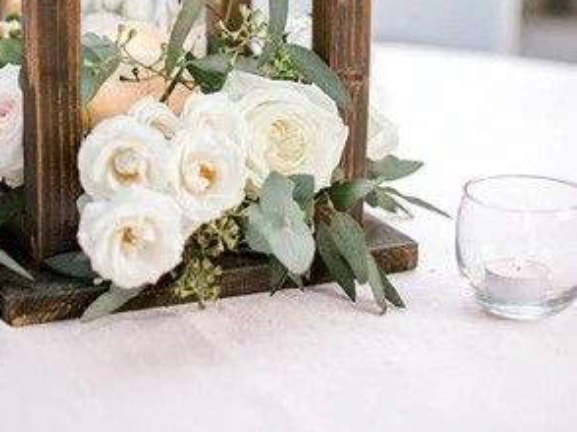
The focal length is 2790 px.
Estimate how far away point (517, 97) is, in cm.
214.7
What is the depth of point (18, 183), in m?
1.618
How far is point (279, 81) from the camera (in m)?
1.606
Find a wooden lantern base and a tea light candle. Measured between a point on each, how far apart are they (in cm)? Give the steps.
Wooden lantern base: pixel (232, 283), depth ≈ 162.2 cm
Tea light candle: pixel (517, 279), depth ≈ 160.2 cm
Gap in the image plane ≈ 16.3 cm
Depth gap = 162.2 − 160.2 = 2.0 cm
Straight-line distance = √(gap in the image plane² + depth gap²) = √(16.3² + 2.0²) = 16.4 cm
